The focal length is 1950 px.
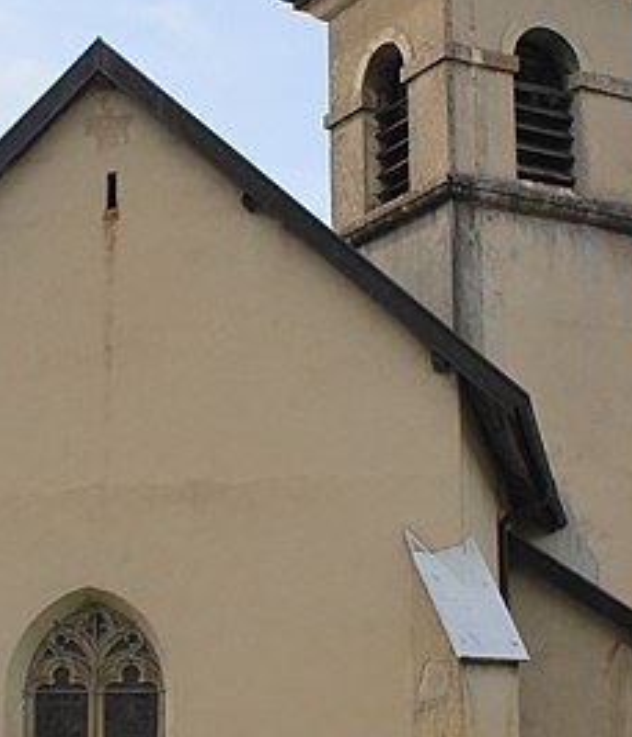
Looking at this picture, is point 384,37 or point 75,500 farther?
point 384,37

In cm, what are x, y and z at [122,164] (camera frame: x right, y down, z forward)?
(-177, -187, 1771)

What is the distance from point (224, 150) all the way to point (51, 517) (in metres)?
3.63

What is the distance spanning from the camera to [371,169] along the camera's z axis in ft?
83.4

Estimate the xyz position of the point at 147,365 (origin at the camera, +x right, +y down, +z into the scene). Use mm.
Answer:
(-1496, -25, 17247)

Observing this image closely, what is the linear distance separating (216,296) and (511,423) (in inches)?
113

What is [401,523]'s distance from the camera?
656 inches

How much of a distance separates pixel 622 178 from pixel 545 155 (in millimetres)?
1122

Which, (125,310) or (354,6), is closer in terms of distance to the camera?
(125,310)

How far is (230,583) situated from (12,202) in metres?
4.09

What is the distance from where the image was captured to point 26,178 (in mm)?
17797

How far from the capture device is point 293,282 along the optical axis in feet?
56.8

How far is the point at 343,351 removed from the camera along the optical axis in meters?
17.1

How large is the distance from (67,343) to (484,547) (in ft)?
14.1

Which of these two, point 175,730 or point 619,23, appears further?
point 619,23

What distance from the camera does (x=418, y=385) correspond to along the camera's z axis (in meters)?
17.0

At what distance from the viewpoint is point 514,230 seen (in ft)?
77.9

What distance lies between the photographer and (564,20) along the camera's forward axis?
993 inches

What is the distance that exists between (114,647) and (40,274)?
3.43 meters

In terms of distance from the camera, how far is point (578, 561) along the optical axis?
76.2ft

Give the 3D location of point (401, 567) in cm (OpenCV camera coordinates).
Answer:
(72, 168, 1653)
